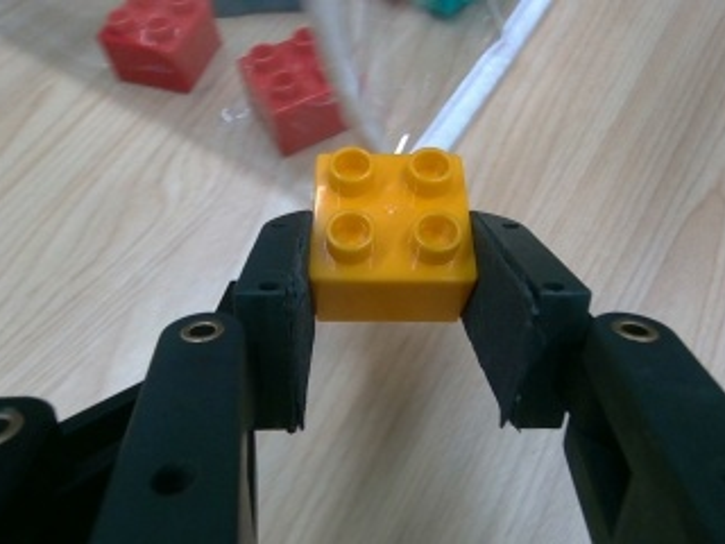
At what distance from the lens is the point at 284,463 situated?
12.4 centimetres

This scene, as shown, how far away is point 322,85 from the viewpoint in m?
0.161

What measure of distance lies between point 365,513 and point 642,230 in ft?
0.389

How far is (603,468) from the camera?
0.072m

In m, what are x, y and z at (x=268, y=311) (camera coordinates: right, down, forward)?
(-0.015, 0.006, 0.078)

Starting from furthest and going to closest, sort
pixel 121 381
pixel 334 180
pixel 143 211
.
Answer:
1. pixel 143 211
2. pixel 121 381
3. pixel 334 180

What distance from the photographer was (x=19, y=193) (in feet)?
0.551

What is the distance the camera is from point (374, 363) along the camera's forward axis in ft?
0.447

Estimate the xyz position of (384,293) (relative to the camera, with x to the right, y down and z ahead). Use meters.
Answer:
(0.004, 0.004, 0.101)

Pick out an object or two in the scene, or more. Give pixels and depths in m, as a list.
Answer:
- orange four-stud brick (395, 239): 0.102 m
- wooden desk (50, 259): 0.155 m

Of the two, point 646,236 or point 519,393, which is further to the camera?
point 646,236

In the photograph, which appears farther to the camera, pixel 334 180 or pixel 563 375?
pixel 334 180

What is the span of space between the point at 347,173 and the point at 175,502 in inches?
3.16

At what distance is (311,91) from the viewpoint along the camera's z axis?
0.523 feet

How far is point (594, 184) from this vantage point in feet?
0.535

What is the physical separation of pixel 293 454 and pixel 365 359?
31 millimetres

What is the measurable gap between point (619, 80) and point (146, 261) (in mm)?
183

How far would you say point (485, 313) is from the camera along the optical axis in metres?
0.097
